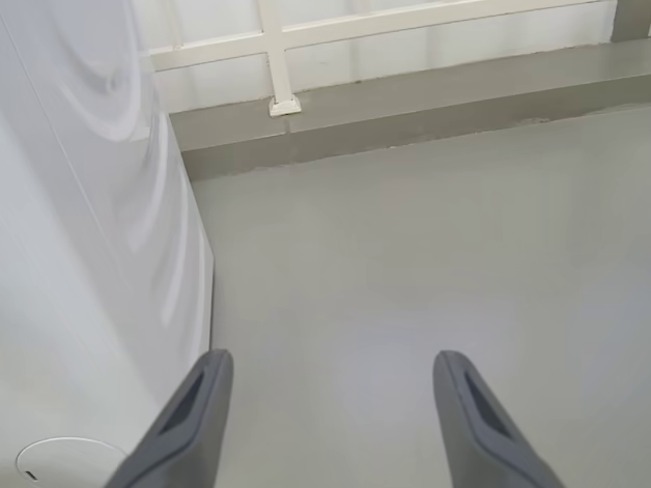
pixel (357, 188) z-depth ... 99 cm
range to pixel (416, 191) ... 95 cm
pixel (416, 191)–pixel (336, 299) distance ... 32 cm
